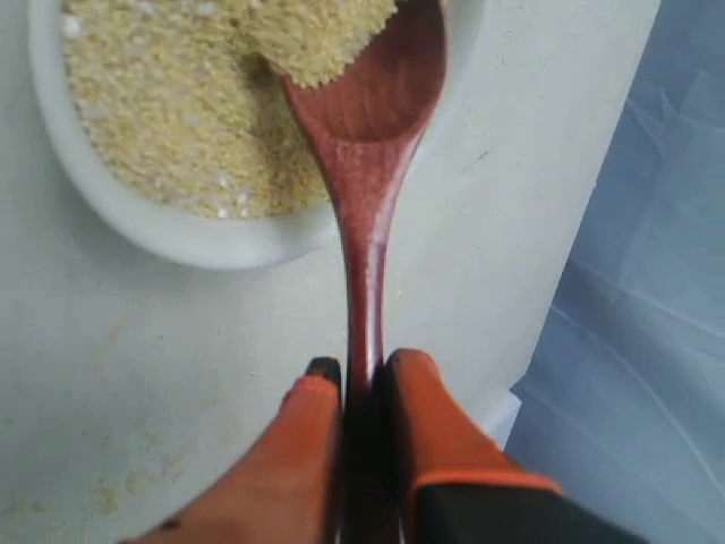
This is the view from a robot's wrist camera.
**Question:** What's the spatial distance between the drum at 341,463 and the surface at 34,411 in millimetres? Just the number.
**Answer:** drum not found

**Question:** Could you estimate how far the surface at 142,262 is from the camera in millimetres? Just the number.
**Answer:** 199

**Question:** Which one's nearer, the dark reddish-brown wooden spoon at 369,149 or the surface at 291,155?
**Answer:** dark reddish-brown wooden spoon at 369,149

**Question:** What's the distance from my viewpoint to the small white bowl at 170,232 in millimetres? Just the number.
**Answer:** 134

